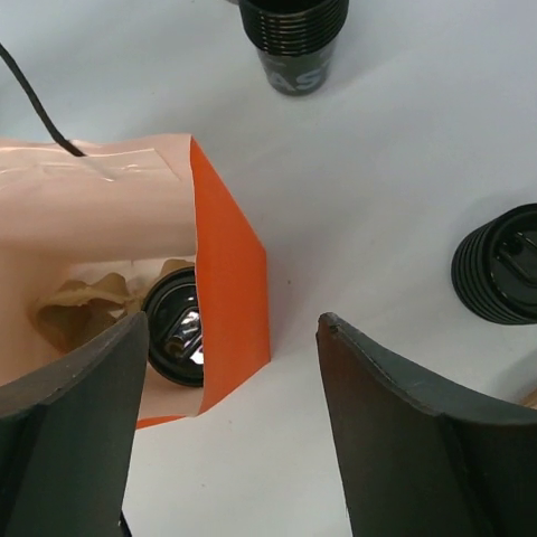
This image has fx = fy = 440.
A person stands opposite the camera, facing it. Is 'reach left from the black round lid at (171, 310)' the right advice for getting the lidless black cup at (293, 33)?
yes

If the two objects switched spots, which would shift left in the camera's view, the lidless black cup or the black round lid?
the lidless black cup

